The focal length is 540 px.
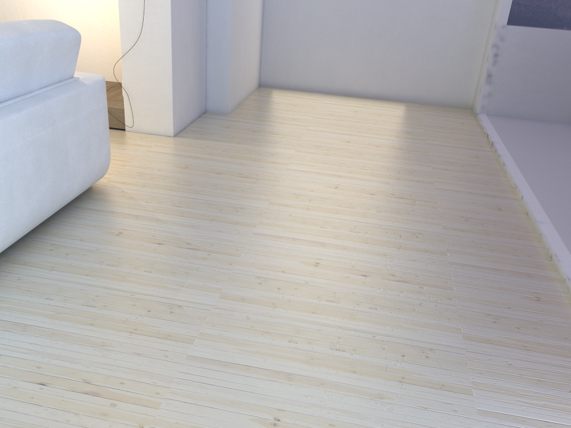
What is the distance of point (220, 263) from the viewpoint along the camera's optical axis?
2.27 m

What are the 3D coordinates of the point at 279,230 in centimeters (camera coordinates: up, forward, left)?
(-8, 258, 3)

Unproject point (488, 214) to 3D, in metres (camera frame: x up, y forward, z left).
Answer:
(0.00, 2.94, -1.09)

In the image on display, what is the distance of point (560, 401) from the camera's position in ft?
5.50

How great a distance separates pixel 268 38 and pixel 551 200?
10.3 ft

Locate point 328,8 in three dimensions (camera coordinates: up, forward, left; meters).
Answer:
(1.88, 5.01, -0.40)

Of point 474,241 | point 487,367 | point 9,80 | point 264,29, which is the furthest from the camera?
point 264,29

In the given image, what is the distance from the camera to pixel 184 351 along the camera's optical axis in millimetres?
1754

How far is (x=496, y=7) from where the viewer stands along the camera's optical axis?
4652 mm

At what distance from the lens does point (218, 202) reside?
2824 mm

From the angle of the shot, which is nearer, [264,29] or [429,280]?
[429,280]

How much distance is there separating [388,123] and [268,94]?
4.03 ft

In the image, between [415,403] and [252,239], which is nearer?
[415,403]

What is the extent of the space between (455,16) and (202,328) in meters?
4.09

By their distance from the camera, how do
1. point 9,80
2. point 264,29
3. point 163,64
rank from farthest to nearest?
point 264,29
point 163,64
point 9,80

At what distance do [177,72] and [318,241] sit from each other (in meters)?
1.80

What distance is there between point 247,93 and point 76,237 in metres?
2.84

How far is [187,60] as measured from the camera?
12.5ft

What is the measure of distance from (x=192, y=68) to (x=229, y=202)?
153 centimetres

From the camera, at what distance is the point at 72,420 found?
147cm

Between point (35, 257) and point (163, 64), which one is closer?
point (35, 257)

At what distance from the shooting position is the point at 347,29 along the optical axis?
506 centimetres

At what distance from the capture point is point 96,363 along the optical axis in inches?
65.8
